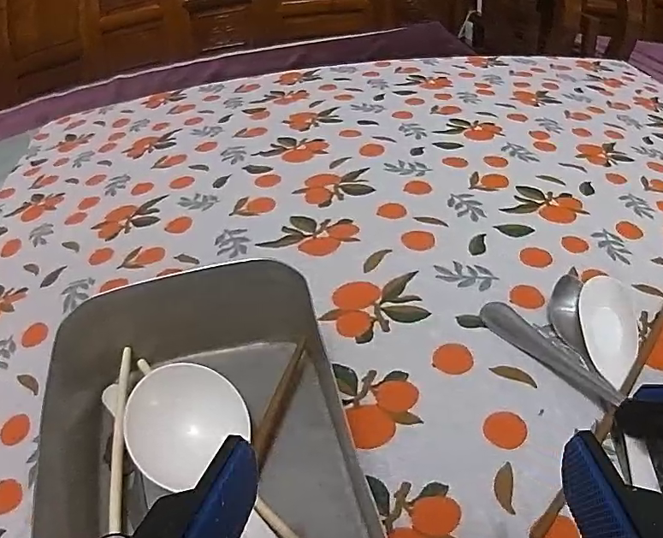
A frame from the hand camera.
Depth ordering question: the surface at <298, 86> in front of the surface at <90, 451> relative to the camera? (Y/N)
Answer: N.
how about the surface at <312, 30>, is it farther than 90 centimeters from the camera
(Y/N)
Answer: Y.
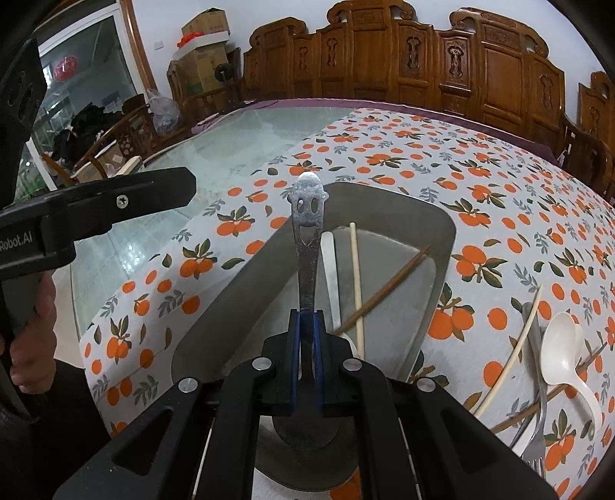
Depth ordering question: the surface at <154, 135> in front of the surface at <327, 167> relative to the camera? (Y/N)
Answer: N.
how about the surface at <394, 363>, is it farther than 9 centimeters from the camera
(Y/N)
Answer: Y.
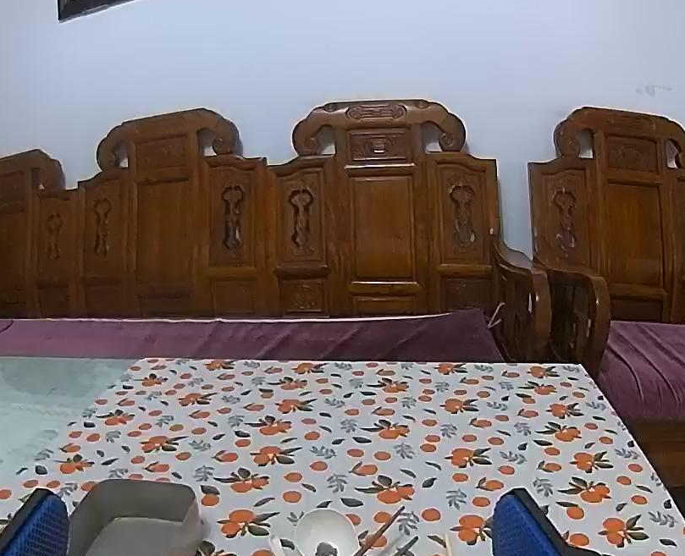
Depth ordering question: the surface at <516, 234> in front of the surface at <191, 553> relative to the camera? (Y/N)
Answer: N.
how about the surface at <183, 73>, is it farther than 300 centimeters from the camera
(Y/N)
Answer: N.
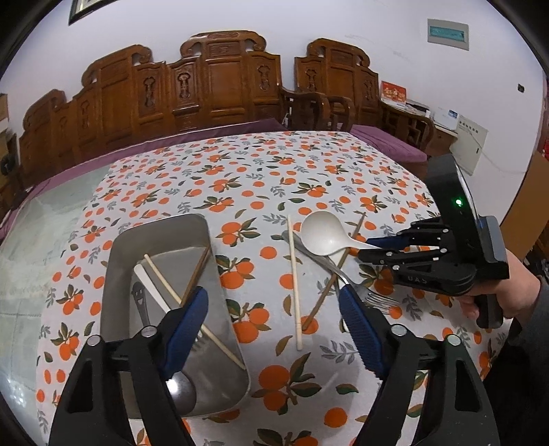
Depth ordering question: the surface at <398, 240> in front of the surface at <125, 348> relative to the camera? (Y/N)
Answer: N.
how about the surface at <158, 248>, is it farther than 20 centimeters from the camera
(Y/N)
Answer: Y.
